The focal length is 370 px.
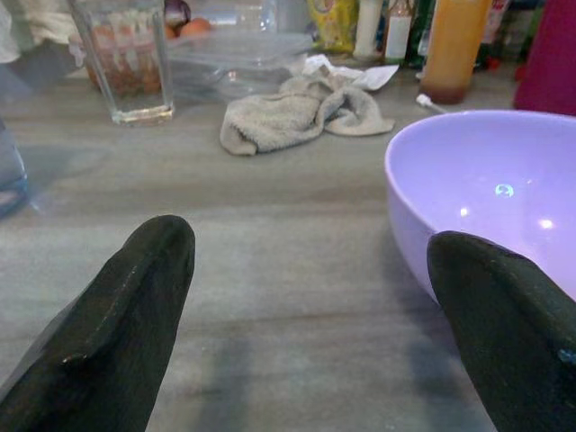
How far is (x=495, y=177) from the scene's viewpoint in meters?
0.197

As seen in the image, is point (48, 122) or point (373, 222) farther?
point (48, 122)

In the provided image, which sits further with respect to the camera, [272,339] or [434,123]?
[434,123]

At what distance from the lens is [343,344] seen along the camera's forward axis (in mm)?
149

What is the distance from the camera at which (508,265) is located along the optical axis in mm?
73

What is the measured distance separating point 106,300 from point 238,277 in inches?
4.65

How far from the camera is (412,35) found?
476 mm

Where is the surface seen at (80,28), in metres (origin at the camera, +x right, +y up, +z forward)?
(-0.171, 0.152, 0.289)

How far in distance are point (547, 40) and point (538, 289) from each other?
1.170ft

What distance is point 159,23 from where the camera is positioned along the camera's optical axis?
312 millimetres

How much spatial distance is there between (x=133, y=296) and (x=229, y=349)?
92 mm

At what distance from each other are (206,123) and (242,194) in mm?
132

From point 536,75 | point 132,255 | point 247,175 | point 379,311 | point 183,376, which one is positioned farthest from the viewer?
point 536,75

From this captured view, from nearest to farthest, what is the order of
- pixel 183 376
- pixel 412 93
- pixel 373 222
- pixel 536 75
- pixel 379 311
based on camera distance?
pixel 183 376 → pixel 379 311 → pixel 373 222 → pixel 536 75 → pixel 412 93

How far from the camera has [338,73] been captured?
0.457 metres

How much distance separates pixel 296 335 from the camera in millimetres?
152

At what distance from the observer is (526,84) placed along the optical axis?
0.349 metres

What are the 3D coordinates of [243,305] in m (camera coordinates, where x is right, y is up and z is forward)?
(-0.022, -0.041, 0.165)

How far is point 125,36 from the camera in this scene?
0.300m

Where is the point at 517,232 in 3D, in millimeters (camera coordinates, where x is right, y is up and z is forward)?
(121, -9, 193)

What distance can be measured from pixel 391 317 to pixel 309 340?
0.038 metres

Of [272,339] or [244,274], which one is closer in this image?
[272,339]

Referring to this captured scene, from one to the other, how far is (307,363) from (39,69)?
732 mm
